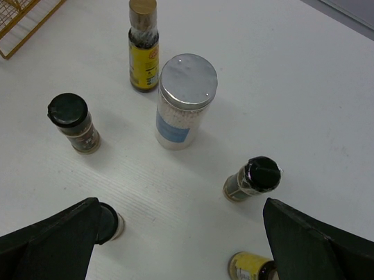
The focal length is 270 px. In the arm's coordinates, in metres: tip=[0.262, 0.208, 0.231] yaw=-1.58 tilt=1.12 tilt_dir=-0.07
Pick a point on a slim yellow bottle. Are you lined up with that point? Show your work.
Slim yellow bottle: at (142, 52)
Going straight down, the gripper lands at: (161, 224)
Error right in the image ~ -0.031 m
Error up in the image ~ 0.198 m
Image right, in the arm's axes = (cos(yaw), sin(yaw)) = (cos(-1.58), sin(-1.58)) = (-0.009, -1.000)
Image up, in the arm's axes = (-sin(yaw), cos(yaw)) = (1.000, -0.009)
Move = error right * image right + error up * image up = -0.031 * (-0.009, -1.000) + 0.198 * (1.000, -0.009) = (0.198, 0.029) m
New position = tip + move = (0.262, 0.208) + (0.198, 0.029) = (0.460, 0.237) m
Length of the move = sqrt(0.198**2 + 0.029**2) = 0.200 m
Lined up (within 0.02 m)? 0.200 >= 0.02, so no
